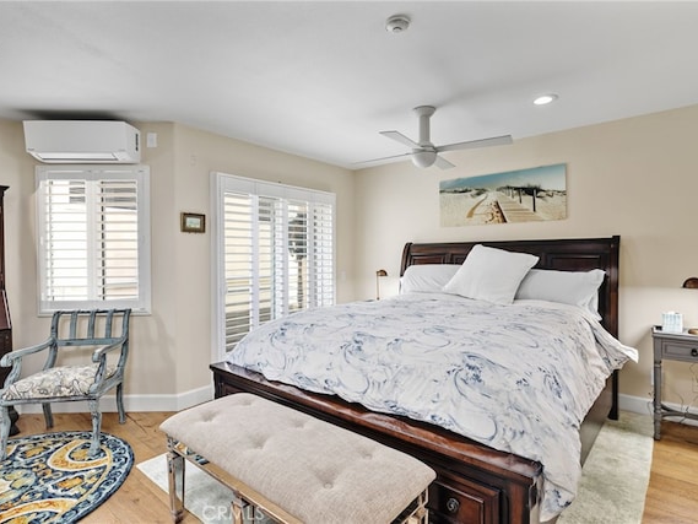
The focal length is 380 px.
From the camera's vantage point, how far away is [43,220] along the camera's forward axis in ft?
10.6

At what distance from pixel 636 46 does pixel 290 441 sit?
2746 mm

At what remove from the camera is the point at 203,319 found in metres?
3.59

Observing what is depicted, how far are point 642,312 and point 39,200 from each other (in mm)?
5217

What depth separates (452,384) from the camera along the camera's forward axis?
5.55 feet

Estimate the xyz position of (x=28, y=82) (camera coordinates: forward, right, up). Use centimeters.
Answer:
(250, -212, 118)

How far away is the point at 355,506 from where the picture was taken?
126cm

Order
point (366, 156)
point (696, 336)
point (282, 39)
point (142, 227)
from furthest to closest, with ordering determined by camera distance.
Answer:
point (366, 156) → point (142, 227) → point (696, 336) → point (282, 39)

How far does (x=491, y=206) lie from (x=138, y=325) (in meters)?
3.61

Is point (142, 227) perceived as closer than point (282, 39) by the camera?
No

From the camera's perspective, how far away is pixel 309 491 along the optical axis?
1.33 metres

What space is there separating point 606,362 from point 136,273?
3810 millimetres

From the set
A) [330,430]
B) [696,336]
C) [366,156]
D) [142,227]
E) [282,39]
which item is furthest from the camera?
[366,156]

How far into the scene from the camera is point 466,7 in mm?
1804

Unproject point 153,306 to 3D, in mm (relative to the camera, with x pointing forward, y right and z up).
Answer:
(3391, -1745, -396)

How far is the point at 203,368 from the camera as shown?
358cm

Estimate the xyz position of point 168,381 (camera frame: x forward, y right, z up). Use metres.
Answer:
(3.39, -1.61, -1.06)

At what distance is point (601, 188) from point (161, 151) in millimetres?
3925

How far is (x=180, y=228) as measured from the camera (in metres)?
3.42

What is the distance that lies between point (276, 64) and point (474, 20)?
1147 mm

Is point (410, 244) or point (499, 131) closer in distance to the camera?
point (499, 131)

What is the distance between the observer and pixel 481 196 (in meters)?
4.06

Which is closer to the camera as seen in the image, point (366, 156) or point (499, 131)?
point (499, 131)
